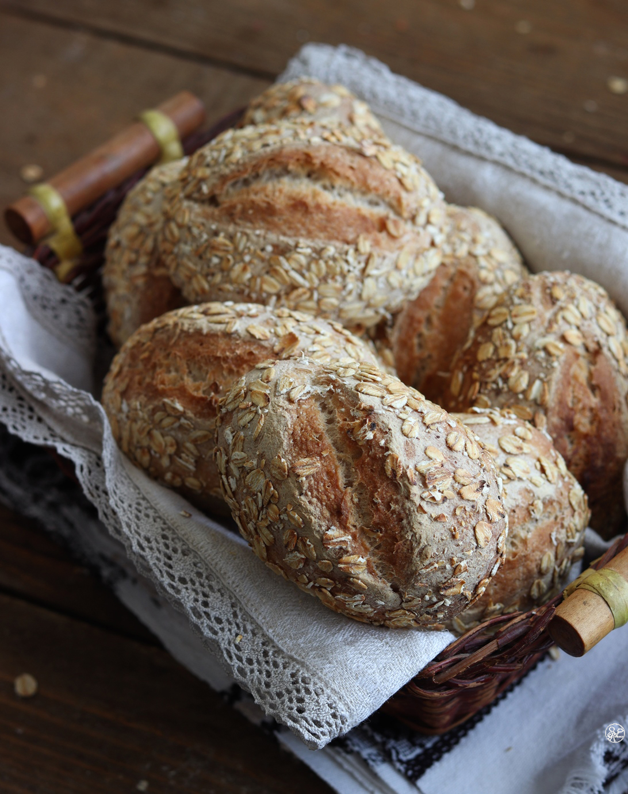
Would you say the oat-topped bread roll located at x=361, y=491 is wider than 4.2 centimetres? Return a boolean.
true

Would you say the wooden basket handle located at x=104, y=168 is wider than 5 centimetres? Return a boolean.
false

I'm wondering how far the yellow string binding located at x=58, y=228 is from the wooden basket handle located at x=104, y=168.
3.5 centimetres

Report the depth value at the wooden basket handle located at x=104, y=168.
53.0 centimetres

